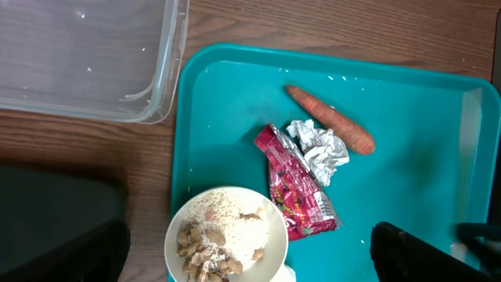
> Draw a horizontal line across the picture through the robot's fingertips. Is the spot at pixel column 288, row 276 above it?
No.
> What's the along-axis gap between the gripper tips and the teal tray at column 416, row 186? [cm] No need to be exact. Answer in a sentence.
Only counting the approach direction, the teal tray at column 416, row 186 is forward of the fingertip plane by 20 centimetres.
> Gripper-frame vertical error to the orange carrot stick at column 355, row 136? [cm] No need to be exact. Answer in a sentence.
The up/down move of the end effector in its own frame that lines it up with the orange carrot stick at column 355, row 136 is 4 centimetres down.
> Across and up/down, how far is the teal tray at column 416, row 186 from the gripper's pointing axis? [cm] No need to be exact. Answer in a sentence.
To center the teal tray at column 416, row 186 on the tool axis, the gripper moves 22 centimetres right and 13 centimetres down.
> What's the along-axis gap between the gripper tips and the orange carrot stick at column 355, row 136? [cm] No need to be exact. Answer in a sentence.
Only counting the approach direction, the orange carrot stick at column 355, row 136 is forward of the fingertip plane by 18 centimetres.
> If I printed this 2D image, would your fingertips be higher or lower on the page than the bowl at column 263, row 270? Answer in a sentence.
In the 2D image, the fingertips appear higher than the bowl at column 263, row 270.
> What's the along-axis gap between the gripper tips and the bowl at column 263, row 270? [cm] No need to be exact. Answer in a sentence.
Only counting the approach direction, the bowl at column 263, row 270 is forward of the fingertip plane by 11 centimetres.
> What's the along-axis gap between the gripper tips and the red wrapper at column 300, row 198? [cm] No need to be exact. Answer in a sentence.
Only counting the approach direction, the red wrapper at column 300, row 198 is forward of the fingertip plane by 15 centimetres.
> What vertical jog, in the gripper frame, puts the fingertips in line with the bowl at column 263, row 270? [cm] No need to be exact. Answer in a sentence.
The up/down offset of the bowl at column 263, row 270 from the tool axis, in the gripper's frame, is 16 centimetres down.
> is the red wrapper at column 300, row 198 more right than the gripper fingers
yes
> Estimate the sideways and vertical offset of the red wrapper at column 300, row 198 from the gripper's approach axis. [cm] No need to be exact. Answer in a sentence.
Aligning the claw with the red wrapper at column 300, row 198 in the tool frame takes 5 centimetres right and 10 centimetres down.
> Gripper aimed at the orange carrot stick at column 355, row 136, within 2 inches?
no
